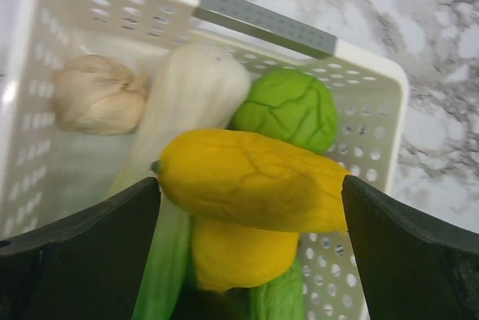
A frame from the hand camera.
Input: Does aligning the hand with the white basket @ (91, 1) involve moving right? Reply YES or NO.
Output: NO
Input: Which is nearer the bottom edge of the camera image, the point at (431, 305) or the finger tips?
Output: the point at (431, 305)
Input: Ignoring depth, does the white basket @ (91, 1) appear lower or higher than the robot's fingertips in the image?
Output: higher
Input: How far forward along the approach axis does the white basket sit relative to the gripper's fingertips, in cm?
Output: 7.0
